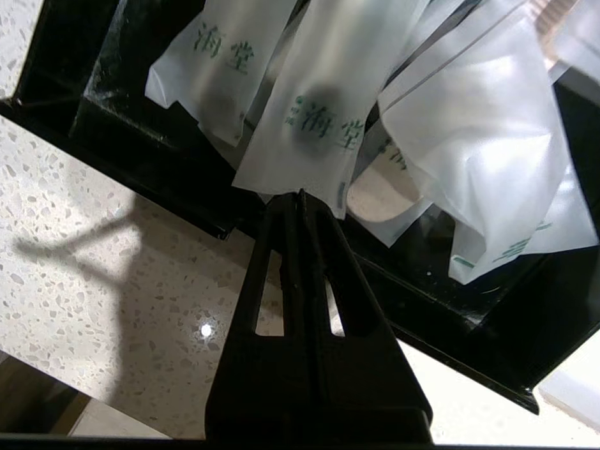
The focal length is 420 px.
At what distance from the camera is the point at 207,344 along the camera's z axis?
202 millimetres

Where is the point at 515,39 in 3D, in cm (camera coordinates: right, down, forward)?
(6.7, -5.8, 13.6)

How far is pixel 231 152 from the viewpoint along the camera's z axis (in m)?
0.15

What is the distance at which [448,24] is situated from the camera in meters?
0.13

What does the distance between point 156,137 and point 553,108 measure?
14.1cm

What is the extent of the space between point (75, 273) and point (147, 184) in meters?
0.09

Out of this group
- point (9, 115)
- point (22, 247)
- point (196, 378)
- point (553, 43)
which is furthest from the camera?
point (196, 378)

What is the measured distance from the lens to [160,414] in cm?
21.5

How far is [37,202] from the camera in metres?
0.18

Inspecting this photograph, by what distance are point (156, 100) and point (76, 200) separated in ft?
0.22

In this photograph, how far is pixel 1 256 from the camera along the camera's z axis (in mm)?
186

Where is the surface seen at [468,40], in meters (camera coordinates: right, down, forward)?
(0.052, -0.057, 0.134)

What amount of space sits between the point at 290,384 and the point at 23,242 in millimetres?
171

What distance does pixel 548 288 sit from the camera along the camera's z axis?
0.553ft

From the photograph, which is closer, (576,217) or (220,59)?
(220,59)

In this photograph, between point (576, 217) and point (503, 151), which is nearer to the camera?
point (503, 151)

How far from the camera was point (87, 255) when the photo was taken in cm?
18.7

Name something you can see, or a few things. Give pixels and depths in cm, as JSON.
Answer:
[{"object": "packets", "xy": [319, 116], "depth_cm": 13.0}]
